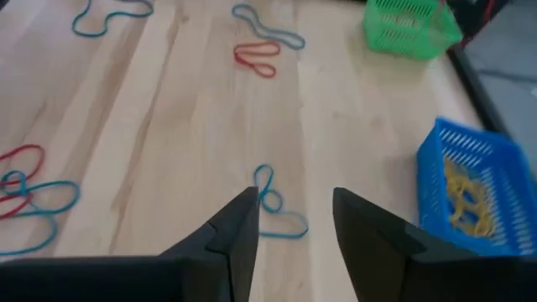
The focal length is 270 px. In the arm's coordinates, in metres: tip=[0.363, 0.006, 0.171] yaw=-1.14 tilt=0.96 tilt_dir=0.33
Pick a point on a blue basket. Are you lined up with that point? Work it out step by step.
Blue basket: pixel (491, 156)
Where the gripper would land if it went straight down: (251, 276)
Offset right in the picture ~ 0.305 m
Offset up in the picture ~ 0.148 m
Picture right, in the arm's axes = (cos(yaw), sin(yaw)) = (cos(-1.14), sin(-1.14)) = (0.418, -0.909)
Picture up, in the arm's axes = (-sin(yaw), cos(yaw)) = (0.909, 0.418)
Move = offset right * picture right + offset up * picture up = 0.305 * (0.418, -0.909) + 0.148 * (0.909, 0.418) = (0.262, -0.215) m
Goal = tip + move = (0.363, 0.006) + (0.262, -0.215) = (0.625, -0.209) m
Distance to move = sqrt(0.262**2 + (-0.215)**2) = 0.339 m
Lined up (within 0.02 m)? 0.339 >= 0.02, so no
